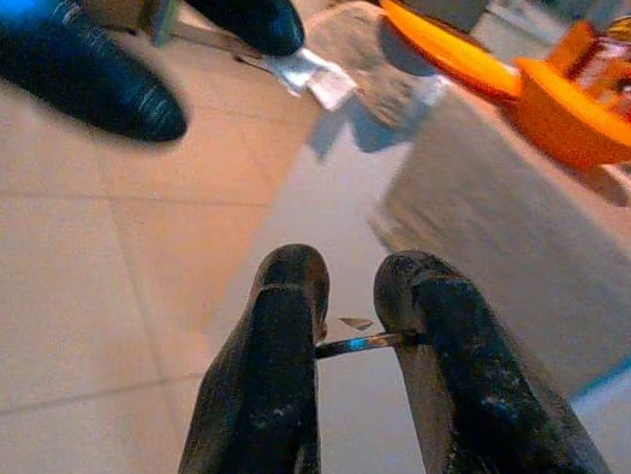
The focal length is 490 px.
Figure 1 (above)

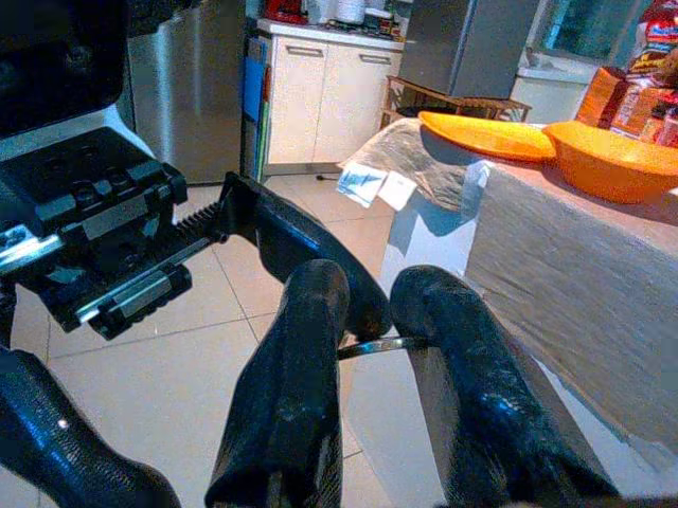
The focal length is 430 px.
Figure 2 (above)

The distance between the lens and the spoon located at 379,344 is 9.1 cm.
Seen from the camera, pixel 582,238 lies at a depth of 47.8 cm.
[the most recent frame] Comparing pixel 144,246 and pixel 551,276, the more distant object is pixel 551,276.
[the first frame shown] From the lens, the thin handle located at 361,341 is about 8.6 cm away.
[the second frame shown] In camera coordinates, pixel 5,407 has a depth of 10.5 cm.
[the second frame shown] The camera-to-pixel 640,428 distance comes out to 46.2 cm.
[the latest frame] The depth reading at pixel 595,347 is 48.8 cm.
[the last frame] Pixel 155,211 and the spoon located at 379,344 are 8.3 cm apart.
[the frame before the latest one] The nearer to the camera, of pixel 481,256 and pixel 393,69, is pixel 481,256.
